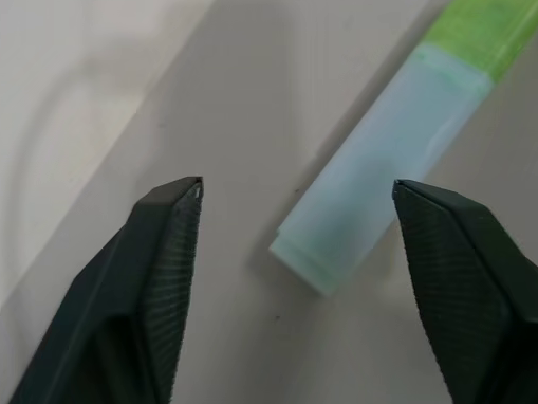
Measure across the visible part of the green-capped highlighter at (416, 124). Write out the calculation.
Actual span ≈ 2.5 cm
Opposite edges: (379, 96), (447, 147)
Apparent span = √((447 − 379)² + (147 − 96)²) = 85 px
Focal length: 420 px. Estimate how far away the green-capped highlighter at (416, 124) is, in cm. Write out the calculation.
Distance = focal length × actual span / apparent span = 420 × 2.5 / 85 = 12.4 cm
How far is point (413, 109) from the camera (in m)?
0.12
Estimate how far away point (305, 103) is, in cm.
14.2
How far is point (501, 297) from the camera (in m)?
0.06
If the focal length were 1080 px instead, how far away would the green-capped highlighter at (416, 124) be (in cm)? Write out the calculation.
Distance = focal length × actual span / apparent span = 1080 × 2.5 / 85 = 31.8 cm
